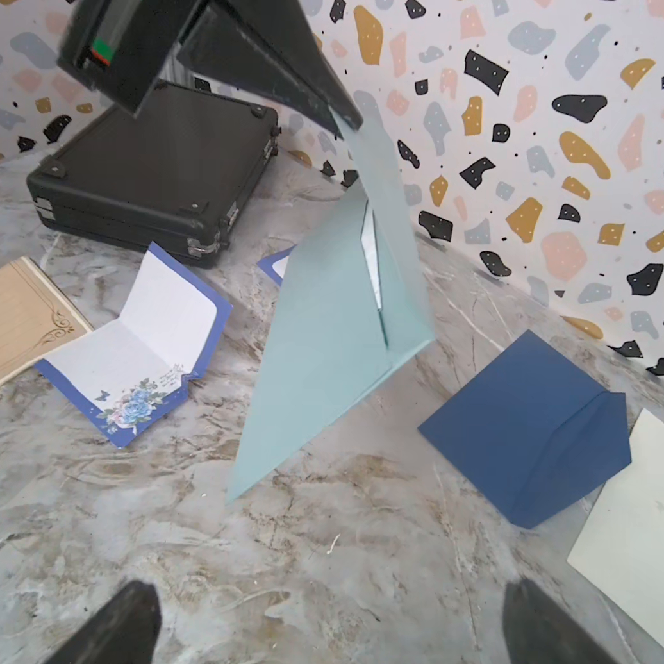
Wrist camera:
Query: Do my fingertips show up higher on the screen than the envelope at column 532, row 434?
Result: No.
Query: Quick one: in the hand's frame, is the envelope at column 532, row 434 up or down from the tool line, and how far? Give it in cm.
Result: Move the gripper 17.4 centimeters down.
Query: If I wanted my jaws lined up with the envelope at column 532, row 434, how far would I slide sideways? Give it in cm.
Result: My estimate is 19.9 centimeters right.
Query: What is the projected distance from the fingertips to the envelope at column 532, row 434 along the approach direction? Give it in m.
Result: 0.298 meters ahead.
